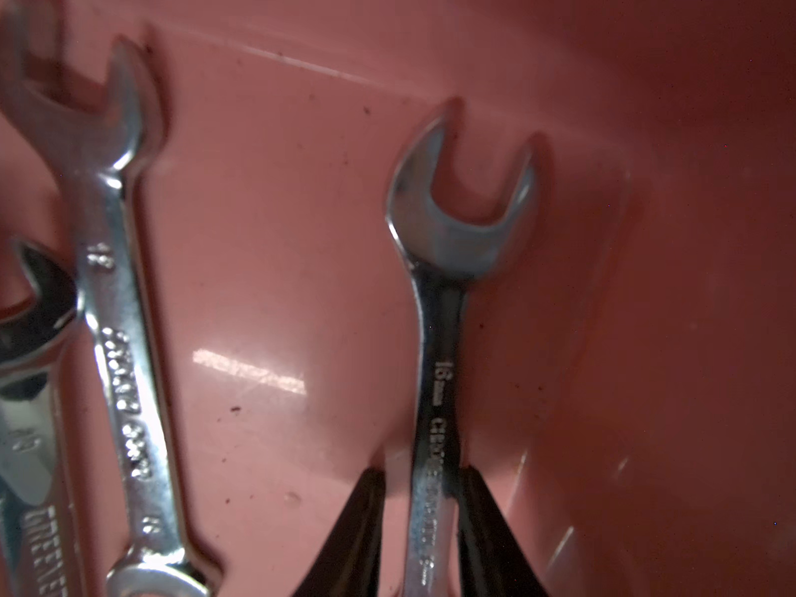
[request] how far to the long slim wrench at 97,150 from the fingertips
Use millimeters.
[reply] ~103mm
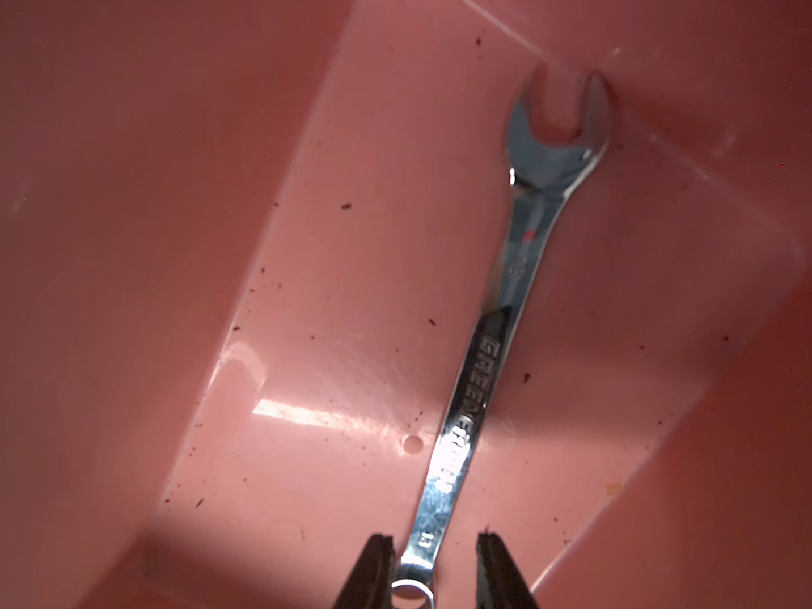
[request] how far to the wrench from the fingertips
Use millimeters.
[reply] ~99mm
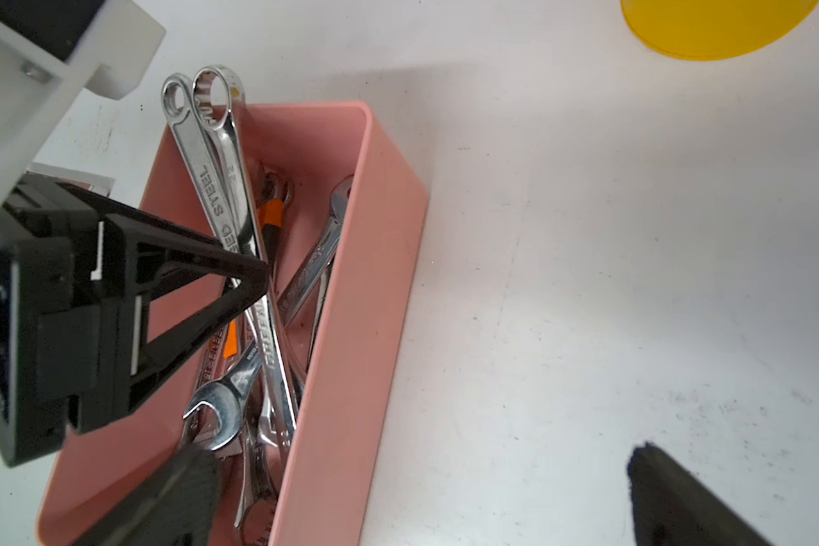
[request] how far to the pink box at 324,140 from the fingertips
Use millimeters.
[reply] ~192mm
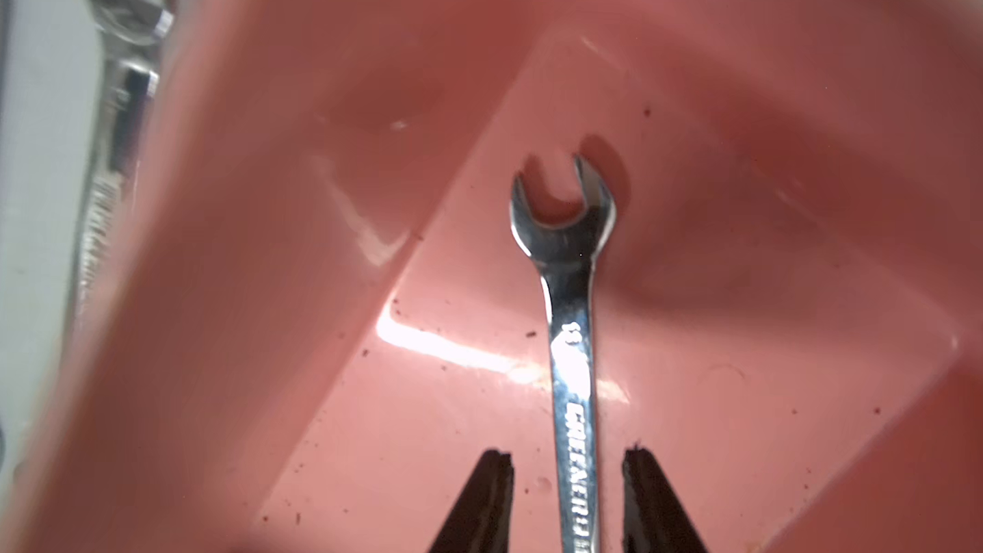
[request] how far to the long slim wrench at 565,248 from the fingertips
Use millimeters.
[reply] ~49mm
